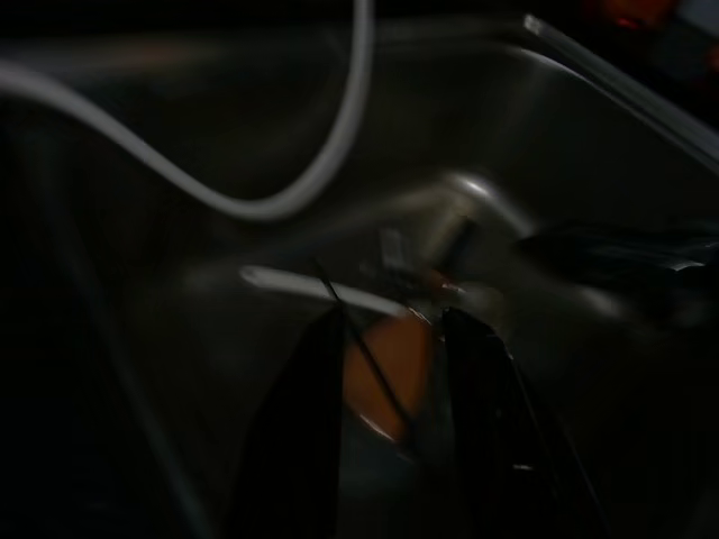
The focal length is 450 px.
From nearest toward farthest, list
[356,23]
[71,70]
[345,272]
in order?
[71,70] → [356,23] → [345,272]

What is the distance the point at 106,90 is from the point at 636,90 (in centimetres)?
48.5

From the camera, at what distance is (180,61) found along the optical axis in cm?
27.6

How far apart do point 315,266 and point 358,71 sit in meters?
0.189

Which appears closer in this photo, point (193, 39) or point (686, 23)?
point (193, 39)

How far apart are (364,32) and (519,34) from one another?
234mm

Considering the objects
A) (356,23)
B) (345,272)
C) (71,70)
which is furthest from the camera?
(345,272)

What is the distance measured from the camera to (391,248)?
1.619 feet

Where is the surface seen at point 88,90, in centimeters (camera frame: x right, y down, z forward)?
(-15.2, -10.4, 24.6)

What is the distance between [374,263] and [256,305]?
0.134m

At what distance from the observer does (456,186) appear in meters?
0.569

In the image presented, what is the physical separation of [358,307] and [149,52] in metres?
0.275

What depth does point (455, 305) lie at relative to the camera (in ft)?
1.507

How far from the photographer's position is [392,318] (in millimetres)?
442

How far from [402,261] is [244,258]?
0.553ft

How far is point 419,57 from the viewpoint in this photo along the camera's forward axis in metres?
0.398

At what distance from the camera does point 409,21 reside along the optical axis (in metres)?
0.382

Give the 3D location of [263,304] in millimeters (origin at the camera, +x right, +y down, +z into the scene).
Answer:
(-89, 27, 415)

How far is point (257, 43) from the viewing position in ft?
1.010

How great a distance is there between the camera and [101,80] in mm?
250

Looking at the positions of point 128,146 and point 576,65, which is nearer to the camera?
point 128,146

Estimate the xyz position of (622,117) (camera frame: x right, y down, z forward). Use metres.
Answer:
(0.276, -0.167, 0.460)

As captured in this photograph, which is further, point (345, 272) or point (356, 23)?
point (345, 272)
